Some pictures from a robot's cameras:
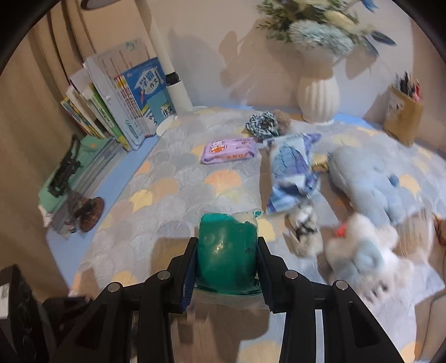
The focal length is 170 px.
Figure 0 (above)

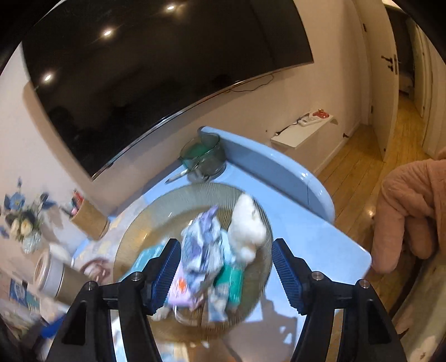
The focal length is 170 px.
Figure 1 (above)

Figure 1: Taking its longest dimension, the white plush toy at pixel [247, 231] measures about eighty millimetres.
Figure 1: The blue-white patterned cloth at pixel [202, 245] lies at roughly two hundred ten millimetres from the camera.
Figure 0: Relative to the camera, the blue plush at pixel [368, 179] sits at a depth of one hundred forty millimetres.
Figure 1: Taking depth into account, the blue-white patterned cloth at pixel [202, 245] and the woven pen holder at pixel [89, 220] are four hundred four millimetres apart.
